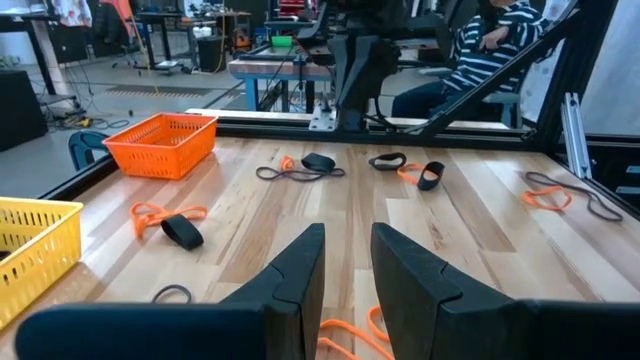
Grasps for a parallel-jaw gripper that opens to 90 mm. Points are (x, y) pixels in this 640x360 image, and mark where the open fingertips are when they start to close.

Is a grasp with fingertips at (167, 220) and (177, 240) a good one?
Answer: No

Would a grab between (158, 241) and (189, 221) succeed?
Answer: Yes

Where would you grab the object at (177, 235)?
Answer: [[153, 248], [191, 217]]

